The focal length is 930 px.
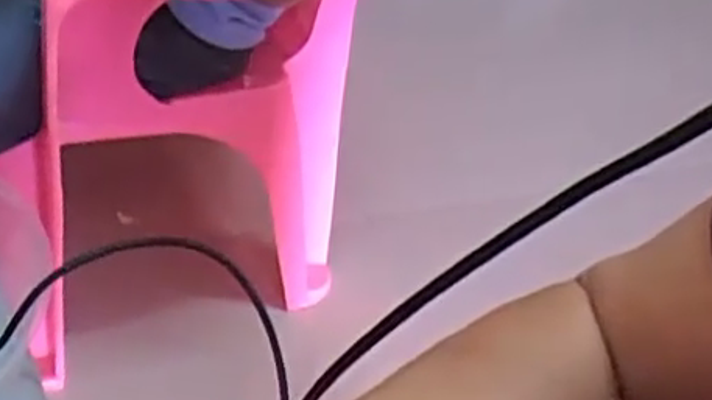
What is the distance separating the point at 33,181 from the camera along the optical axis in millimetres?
763

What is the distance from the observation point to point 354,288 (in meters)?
1.344

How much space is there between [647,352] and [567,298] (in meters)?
0.044

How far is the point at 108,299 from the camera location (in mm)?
1020

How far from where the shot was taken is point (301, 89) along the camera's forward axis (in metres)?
0.941

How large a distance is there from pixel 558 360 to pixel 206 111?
1.783 feet

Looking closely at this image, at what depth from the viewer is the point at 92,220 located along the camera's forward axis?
108.0 centimetres

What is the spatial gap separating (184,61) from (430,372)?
53.8 cm

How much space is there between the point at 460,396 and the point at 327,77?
0.621 m

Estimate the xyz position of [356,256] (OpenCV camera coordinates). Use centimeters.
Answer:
(-0.5, 7.6, 133.5)

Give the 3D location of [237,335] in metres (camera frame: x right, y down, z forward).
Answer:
(-0.134, 0.151, 1.054)

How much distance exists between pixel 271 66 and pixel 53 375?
39.3cm

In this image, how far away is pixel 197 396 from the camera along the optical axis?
102.2 centimetres

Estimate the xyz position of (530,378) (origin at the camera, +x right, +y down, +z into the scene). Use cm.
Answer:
(5.9, 6.2, 35.8)

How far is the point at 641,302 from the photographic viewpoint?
360 mm

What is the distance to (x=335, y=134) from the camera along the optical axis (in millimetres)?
992

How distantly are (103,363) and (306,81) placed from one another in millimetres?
378

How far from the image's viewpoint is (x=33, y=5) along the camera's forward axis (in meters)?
0.689
